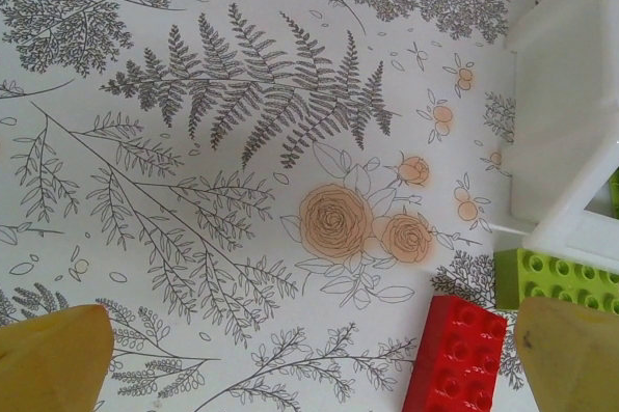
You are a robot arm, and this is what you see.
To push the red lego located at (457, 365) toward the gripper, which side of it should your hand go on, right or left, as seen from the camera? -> right
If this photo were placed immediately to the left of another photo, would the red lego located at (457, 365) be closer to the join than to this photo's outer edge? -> yes
